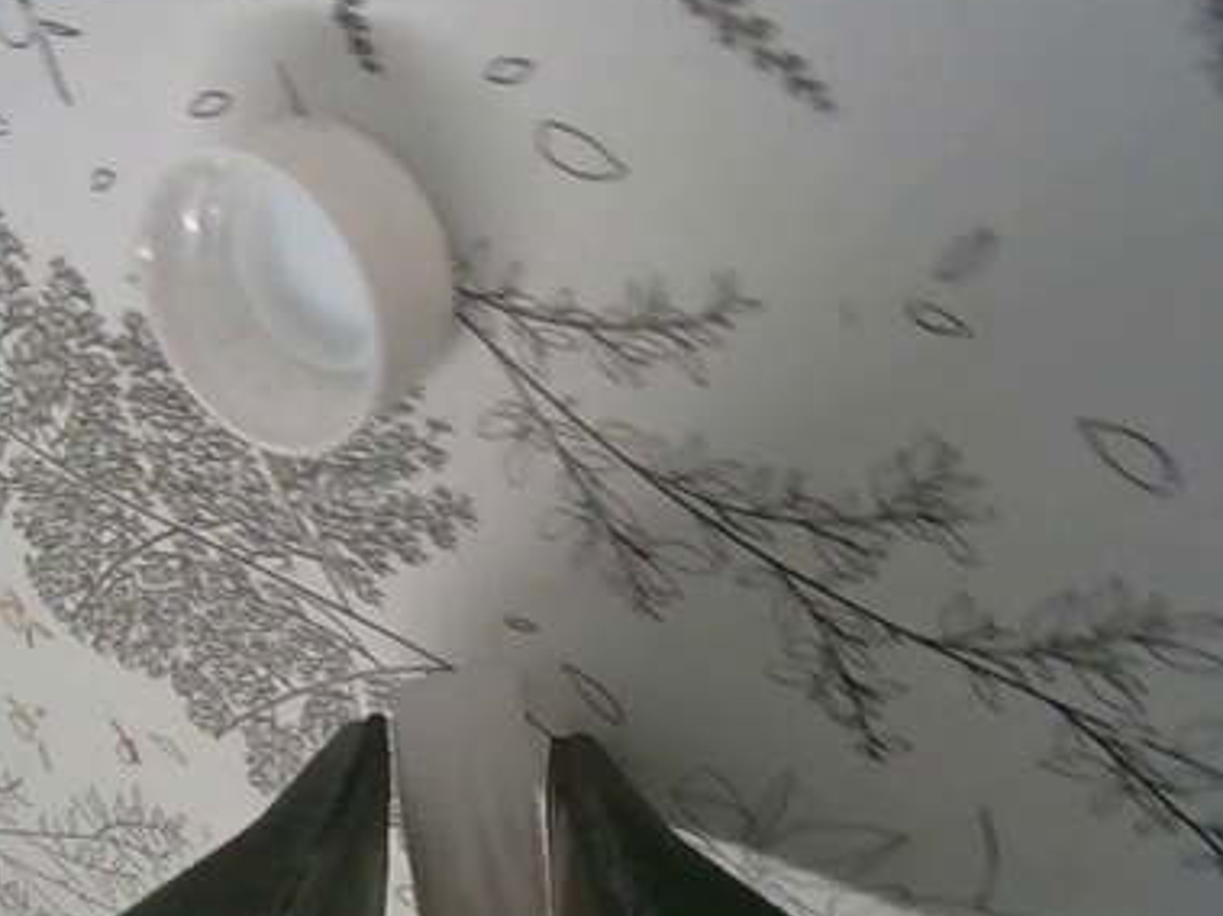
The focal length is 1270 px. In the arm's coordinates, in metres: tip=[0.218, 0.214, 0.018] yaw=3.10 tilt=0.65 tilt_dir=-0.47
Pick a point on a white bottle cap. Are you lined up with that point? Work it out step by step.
White bottle cap: at (479, 827)
Going straight down, the gripper lands at: (469, 754)
Error right in the picture ~ 0.007 m
Error up in the picture ~ -0.001 m
Picture right, in the arm's axes = (cos(yaw), sin(yaw)) = (cos(3.10), sin(3.10)) = (-0.999, 0.042)
Picture up, in the arm's axes = (-sin(yaw), cos(yaw)) = (-0.042, -0.999)
Move = error right * picture right + error up * picture up = 0.007 * (-0.999, 0.042) + (-0.001) * (-0.042, -0.999) = (-0.007, 0.001) m
Target = tip + move = (0.218, 0.214) + (-0.007, 0.001) = (0.211, 0.215) m
Distance to move = sqrt((-0.007)**2 + 0.001**2) = 0.007 m
Lined up (within 0.02 m)? 0.007 < 0.02, so yes
